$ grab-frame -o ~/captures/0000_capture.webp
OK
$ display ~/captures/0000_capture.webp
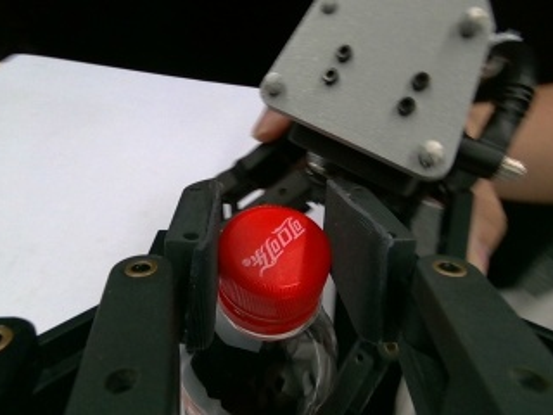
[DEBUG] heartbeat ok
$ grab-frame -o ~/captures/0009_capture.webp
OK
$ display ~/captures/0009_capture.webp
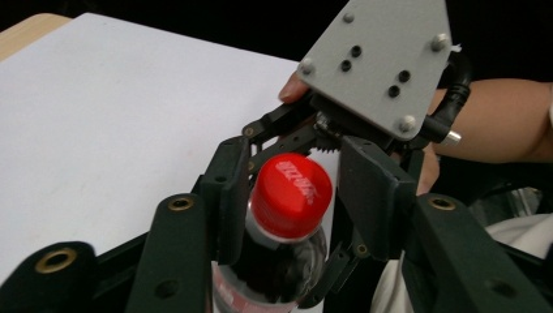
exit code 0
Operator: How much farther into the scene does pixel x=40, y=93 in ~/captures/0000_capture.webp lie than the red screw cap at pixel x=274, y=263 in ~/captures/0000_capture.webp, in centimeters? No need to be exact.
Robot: 35
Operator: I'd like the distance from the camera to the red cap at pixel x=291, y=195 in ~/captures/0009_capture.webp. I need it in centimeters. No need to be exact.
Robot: 11
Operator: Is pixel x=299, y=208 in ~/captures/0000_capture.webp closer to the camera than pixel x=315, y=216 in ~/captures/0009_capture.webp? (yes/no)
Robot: no
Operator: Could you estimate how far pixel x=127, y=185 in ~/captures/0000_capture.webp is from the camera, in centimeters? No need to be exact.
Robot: 37
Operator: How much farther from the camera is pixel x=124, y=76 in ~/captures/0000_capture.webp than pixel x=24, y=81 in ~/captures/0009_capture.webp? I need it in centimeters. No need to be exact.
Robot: 13
